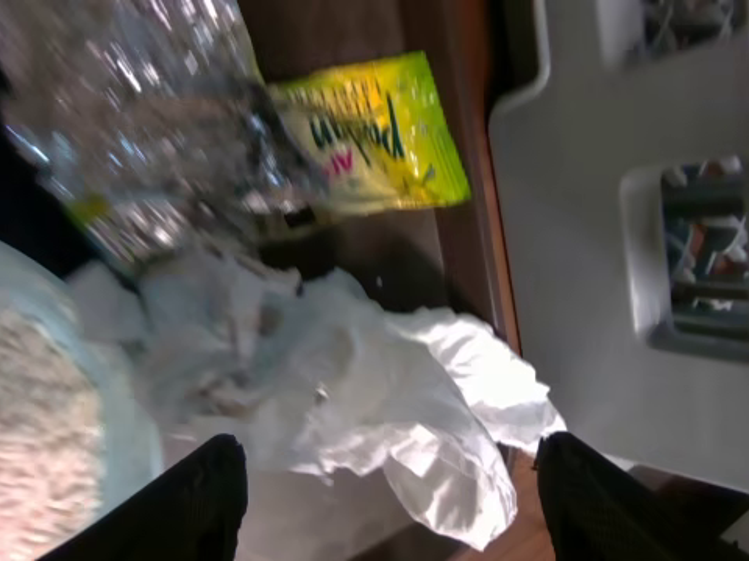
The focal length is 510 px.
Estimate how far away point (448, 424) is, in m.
0.119
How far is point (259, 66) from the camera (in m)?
0.164
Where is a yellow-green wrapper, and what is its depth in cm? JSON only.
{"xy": [364, 119], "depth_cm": 17.5}
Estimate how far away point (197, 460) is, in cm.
8.2
